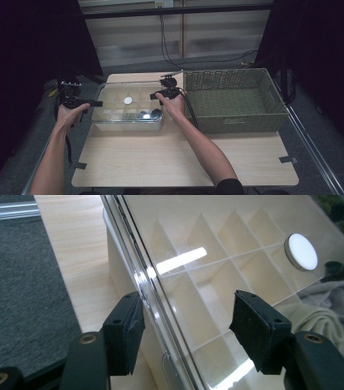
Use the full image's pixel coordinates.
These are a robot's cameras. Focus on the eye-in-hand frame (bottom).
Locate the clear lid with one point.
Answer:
(212, 276)

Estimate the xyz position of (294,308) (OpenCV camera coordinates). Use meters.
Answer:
(0.119, 0.016, 0.176)

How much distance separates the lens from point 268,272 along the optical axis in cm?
22.0

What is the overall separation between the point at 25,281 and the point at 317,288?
3.151 feet

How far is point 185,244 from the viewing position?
241 millimetres

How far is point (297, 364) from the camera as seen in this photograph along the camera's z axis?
64 mm

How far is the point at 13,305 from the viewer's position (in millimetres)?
713

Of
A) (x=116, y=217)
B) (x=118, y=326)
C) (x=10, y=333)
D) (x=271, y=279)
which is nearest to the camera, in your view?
(x=118, y=326)

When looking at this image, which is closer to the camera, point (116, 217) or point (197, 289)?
point (116, 217)

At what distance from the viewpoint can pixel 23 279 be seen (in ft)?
2.50

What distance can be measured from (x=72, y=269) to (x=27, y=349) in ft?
2.27

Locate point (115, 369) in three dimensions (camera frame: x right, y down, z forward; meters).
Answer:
(-0.023, 0.031, 0.073)

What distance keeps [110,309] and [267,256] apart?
0.19 meters

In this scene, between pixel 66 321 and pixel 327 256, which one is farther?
pixel 66 321

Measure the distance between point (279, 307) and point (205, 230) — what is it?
0.377 ft

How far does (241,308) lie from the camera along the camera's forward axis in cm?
9.2

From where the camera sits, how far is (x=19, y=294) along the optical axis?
736 millimetres

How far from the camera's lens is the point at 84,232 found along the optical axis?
0.21 meters
